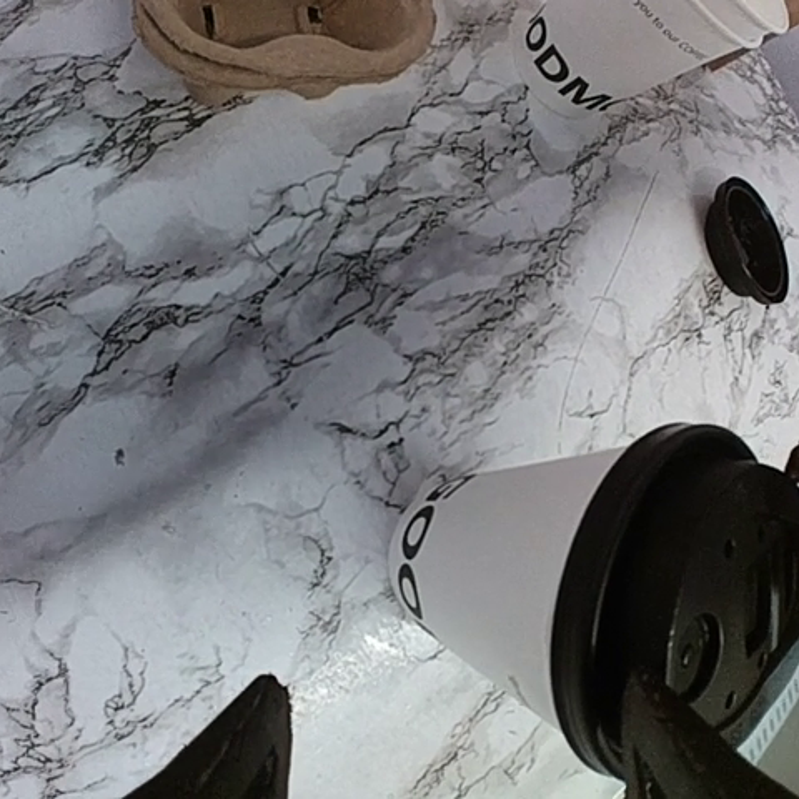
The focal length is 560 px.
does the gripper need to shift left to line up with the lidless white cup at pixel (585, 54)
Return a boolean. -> false
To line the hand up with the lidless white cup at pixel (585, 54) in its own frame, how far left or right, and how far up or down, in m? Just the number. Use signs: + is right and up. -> (0.062, 0.147)
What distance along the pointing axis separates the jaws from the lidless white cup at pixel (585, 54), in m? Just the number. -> 0.212
